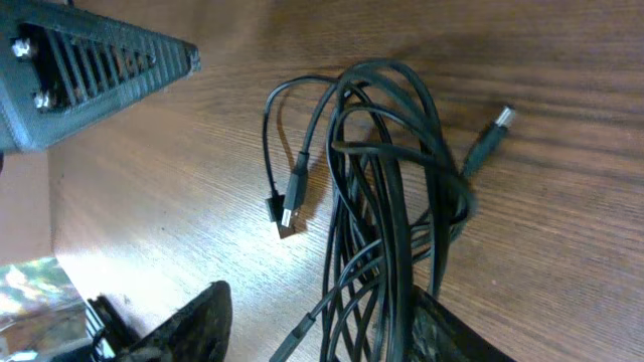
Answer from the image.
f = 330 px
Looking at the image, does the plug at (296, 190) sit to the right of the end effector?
Nope
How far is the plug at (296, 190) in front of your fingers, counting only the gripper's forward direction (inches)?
4.4
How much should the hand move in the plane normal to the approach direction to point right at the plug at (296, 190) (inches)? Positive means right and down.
(-0.6, 0.8)
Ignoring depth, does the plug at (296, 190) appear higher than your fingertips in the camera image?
Yep
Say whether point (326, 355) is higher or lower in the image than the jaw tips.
Lower
